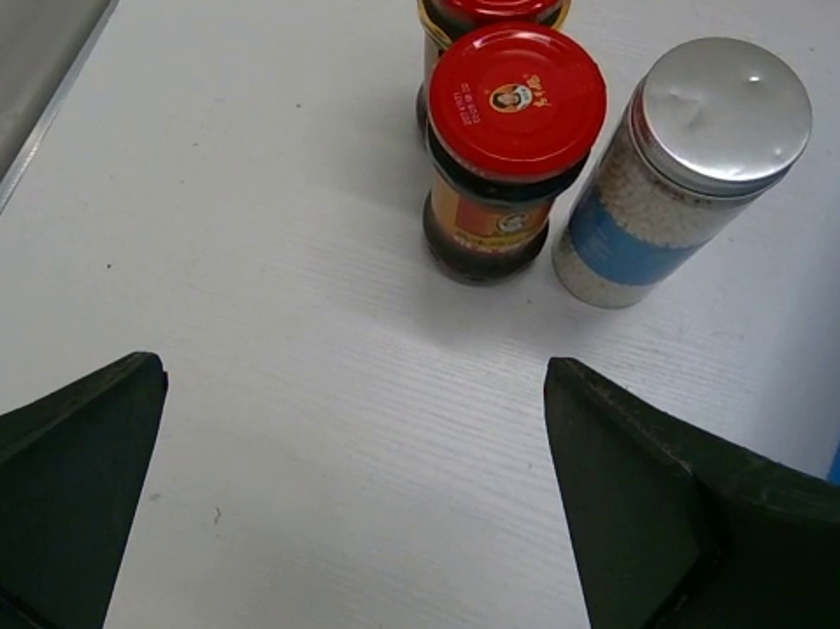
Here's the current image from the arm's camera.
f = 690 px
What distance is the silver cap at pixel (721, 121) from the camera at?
230 mm.
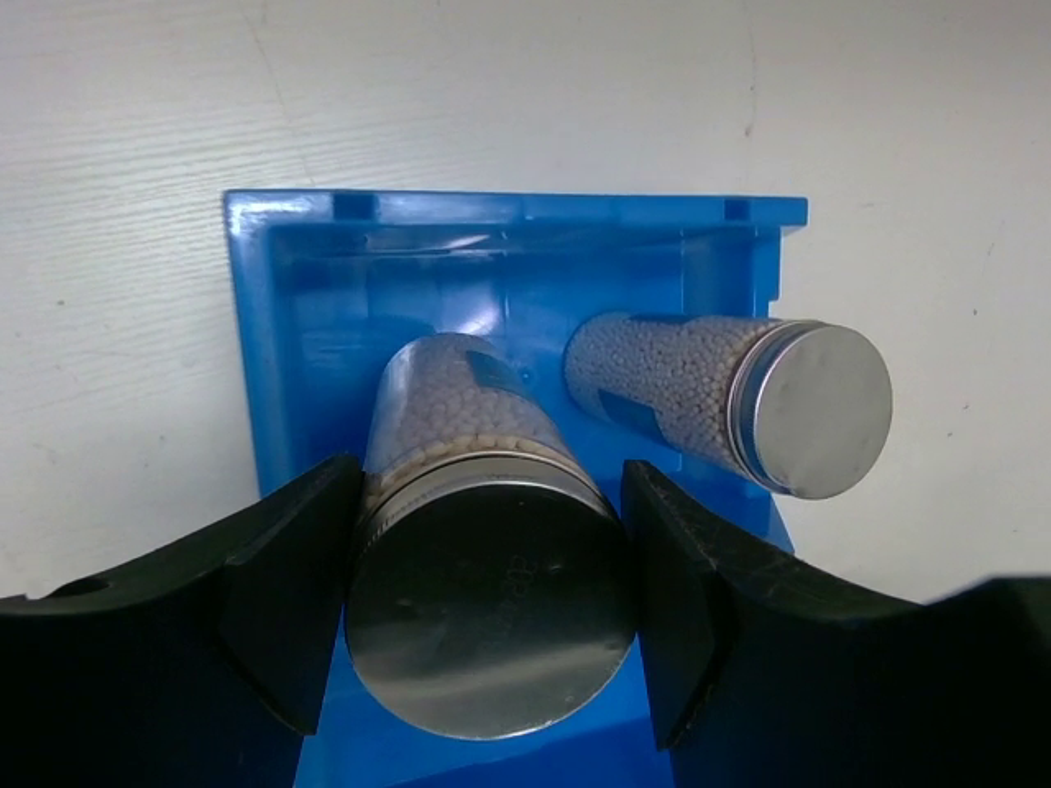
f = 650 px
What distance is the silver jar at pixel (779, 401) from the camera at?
199 mm.
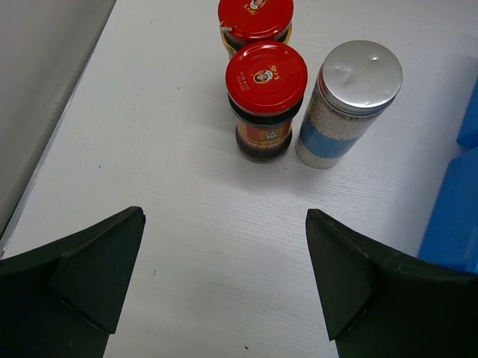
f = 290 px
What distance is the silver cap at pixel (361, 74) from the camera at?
209 mm.
